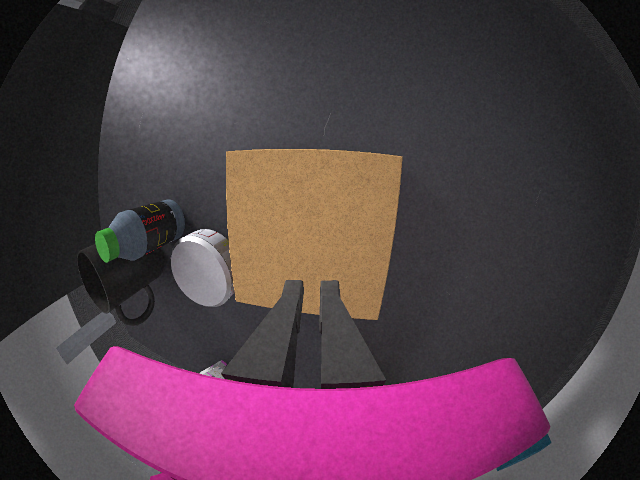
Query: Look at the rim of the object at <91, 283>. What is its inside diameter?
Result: About 7.8 cm
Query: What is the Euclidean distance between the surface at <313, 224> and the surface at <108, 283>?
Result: About 23.3 cm
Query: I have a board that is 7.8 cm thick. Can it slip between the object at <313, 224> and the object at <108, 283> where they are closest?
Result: Yes
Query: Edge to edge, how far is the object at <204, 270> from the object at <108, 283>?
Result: About 4.9 cm
